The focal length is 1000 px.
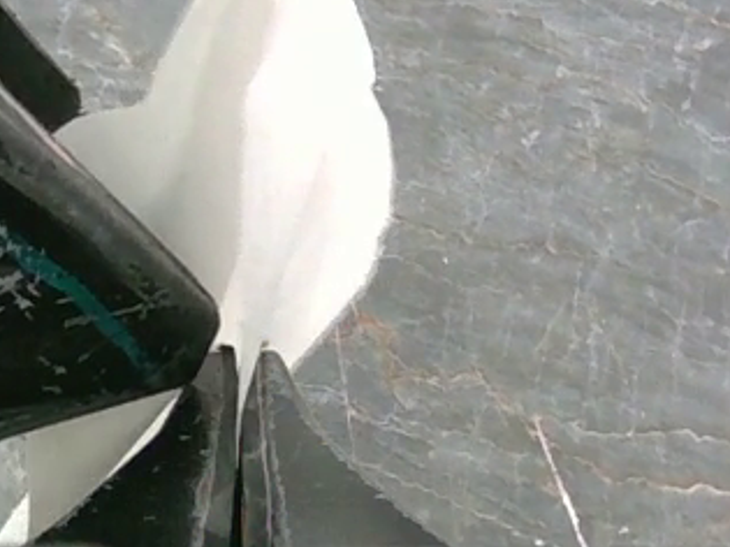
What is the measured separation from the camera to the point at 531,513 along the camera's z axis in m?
0.410

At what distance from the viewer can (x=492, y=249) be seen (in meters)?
0.447

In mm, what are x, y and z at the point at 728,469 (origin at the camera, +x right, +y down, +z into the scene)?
(146, 80, 428)

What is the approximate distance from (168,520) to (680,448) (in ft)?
1.238

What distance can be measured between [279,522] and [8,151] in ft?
0.126

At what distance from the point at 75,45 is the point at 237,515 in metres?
0.407

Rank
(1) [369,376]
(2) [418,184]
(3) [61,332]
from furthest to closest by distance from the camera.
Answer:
(2) [418,184], (1) [369,376], (3) [61,332]

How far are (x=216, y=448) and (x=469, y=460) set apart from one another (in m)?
0.322

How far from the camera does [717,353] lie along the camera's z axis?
445mm

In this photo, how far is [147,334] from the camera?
0.115m

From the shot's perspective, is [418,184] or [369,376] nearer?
[369,376]

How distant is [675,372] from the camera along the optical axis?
0.439 metres

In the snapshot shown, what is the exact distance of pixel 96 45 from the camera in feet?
1.494

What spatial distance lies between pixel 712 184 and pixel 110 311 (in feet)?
1.344

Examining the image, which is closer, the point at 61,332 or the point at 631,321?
the point at 61,332

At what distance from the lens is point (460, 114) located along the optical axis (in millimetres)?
467

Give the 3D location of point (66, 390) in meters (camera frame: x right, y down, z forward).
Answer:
(-0.035, 0.014, 0.113)

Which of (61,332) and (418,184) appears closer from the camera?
(61,332)

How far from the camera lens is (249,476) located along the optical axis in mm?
96

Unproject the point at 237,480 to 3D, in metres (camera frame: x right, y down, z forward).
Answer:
(-0.012, 0.020, 0.095)

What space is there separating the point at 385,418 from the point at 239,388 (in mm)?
293

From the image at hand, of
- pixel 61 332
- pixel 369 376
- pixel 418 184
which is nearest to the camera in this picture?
pixel 61 332

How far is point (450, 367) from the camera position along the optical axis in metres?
0.426
